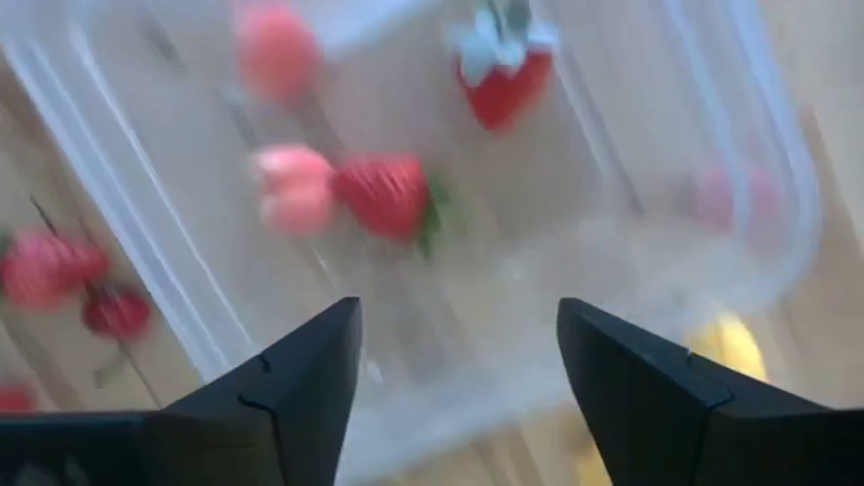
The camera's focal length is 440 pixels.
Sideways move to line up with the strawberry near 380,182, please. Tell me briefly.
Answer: About 3.1cm to the left.
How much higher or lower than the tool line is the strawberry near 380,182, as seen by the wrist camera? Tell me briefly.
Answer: I'd say 1.8cm up.
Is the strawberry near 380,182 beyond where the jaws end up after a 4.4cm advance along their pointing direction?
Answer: Yes.
